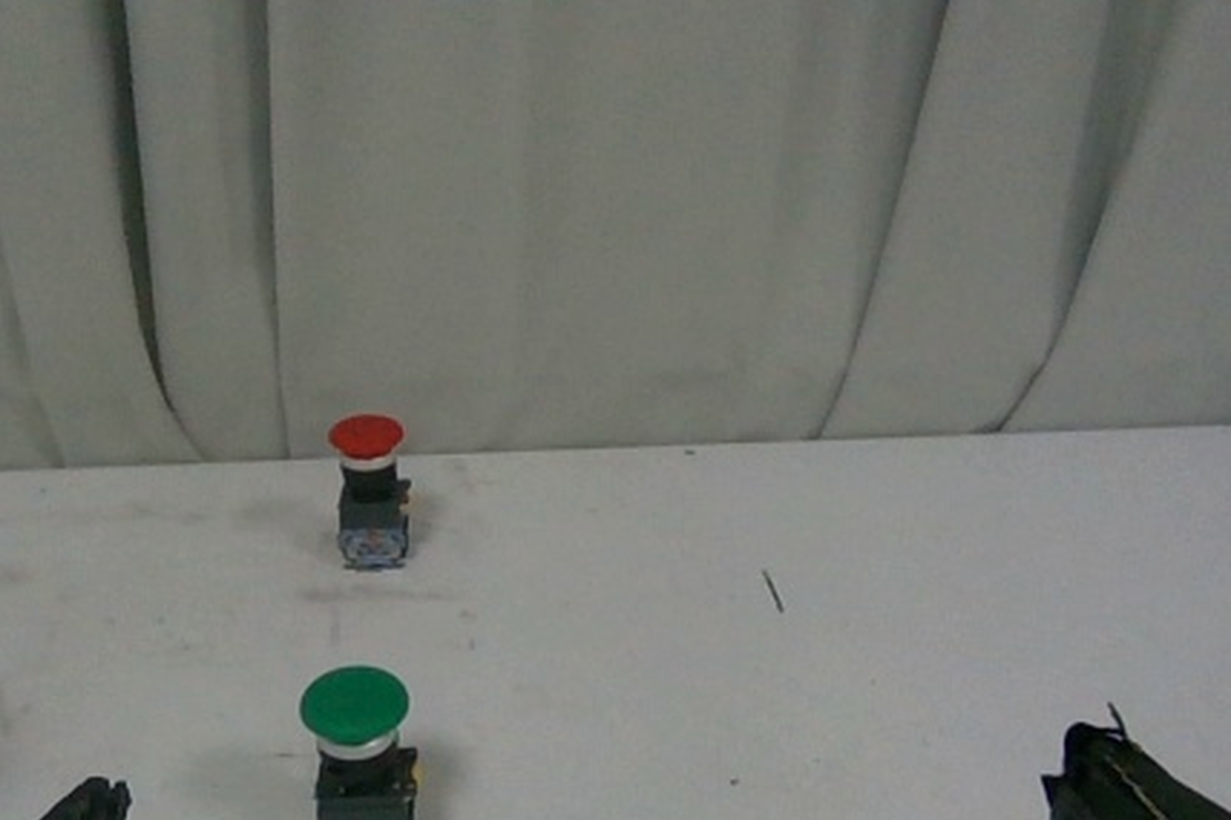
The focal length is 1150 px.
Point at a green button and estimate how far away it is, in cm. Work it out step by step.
Pixel: (355, 706)
Edge pixels: (303, 704), (406, 704)
Apparent size = 406 - 303 = 103 px
Physical size ≈ 3.6 cm
Depth = focal length × physical size / apparent size = 1150 × 3.6 / 103 = 40.2 cm
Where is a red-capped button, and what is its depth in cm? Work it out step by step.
Pixel: (360, 438)
Edge pixels: (329, 437), (401, 437)
Apparent size = 401 - 329 = 72 px
Physical size ≈ 3.7 cm
Depth = focal length × physical size / apparent size = 1150 × 3.7 / 72 = 59.1 cm
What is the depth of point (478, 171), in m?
0.601
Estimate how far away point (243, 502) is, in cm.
67.4
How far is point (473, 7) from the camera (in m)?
0.553
